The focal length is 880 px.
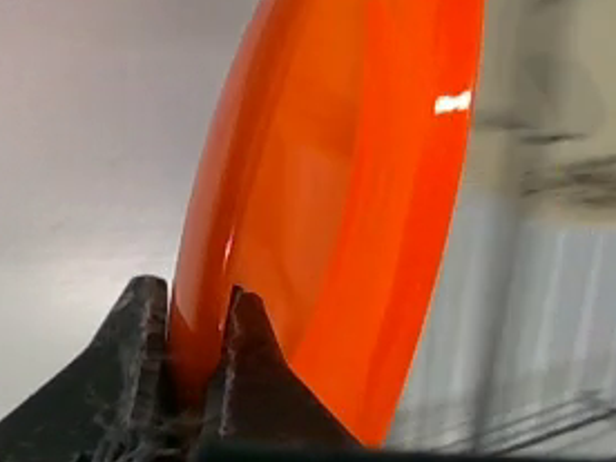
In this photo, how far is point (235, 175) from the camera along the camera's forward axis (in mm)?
107

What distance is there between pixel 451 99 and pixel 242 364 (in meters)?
0.12

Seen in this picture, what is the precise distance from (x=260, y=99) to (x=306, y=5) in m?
0.02

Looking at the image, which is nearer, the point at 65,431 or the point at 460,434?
the point at 65,431

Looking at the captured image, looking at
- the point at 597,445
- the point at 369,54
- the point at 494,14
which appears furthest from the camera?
the point at 597,445

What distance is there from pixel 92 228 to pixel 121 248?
0.01m

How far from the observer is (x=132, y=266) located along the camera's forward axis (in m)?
0.33

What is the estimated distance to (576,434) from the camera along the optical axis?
542mm

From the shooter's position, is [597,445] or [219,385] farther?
[597,445]

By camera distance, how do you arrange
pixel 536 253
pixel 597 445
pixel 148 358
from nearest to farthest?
pixel 148 358
pixel 536 253
pixel 597 445

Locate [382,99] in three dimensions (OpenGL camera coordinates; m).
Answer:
(0.016, 0.029, -0.193)

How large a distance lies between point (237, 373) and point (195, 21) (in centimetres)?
22.1

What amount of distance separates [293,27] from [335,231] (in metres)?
0.08

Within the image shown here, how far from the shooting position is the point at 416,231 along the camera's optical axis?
0.22 m

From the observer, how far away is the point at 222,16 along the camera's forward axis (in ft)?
1.01

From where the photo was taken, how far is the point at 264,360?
10.7 cm

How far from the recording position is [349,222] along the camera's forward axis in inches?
7.67

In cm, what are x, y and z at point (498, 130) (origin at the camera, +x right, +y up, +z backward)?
(7.2, 3.9, -34.1)

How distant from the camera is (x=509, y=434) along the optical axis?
500 mm

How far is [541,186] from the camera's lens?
334 mm

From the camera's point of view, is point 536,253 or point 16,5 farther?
point 536,253

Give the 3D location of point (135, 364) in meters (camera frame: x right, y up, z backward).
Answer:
(-0.021, -0.016, -0.103)
